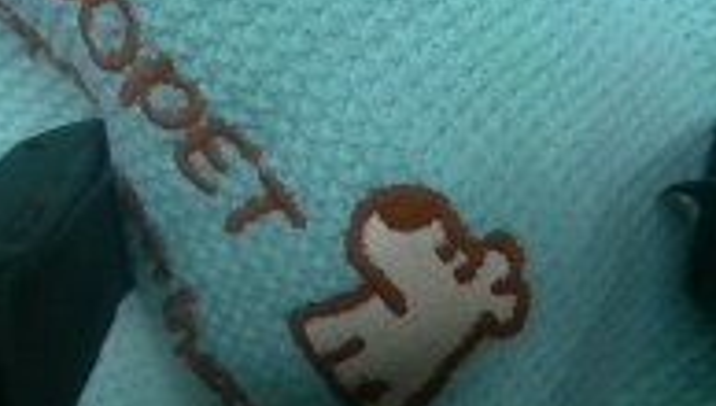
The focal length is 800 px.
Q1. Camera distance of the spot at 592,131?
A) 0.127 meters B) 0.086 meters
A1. B

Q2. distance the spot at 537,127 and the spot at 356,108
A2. 0.020 meters

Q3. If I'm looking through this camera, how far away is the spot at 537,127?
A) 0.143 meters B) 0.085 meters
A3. B

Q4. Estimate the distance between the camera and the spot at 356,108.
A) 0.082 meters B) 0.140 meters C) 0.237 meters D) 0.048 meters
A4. A

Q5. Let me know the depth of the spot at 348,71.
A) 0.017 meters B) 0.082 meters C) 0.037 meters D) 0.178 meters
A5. B

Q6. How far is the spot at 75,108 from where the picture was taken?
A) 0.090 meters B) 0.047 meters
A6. A

